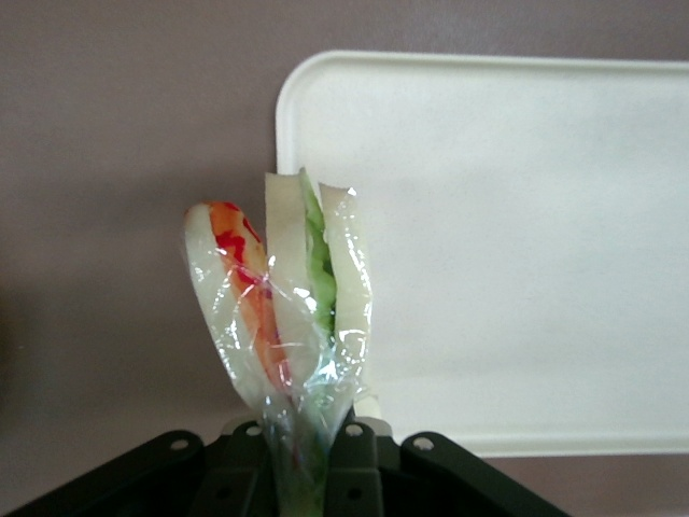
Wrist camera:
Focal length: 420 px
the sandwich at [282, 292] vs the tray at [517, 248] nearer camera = the sandwich
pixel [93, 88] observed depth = 22.6 centimetres
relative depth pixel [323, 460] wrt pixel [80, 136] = -12.1 centimetres
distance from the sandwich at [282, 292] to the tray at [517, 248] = 19.4 centimetres
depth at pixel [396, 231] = 25.7 centimetres
